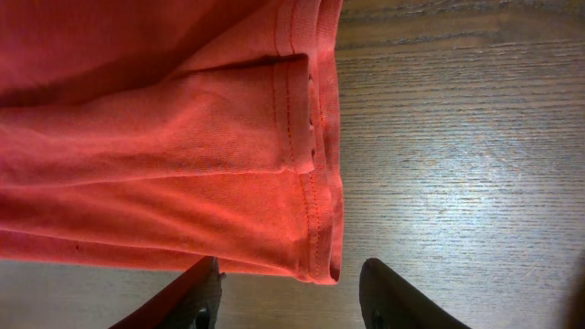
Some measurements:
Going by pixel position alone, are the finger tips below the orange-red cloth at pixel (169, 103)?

yes

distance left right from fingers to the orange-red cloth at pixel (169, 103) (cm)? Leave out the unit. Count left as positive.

5.2

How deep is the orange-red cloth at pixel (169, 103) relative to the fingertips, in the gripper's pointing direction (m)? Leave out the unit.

0.055

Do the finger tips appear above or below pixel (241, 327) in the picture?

above

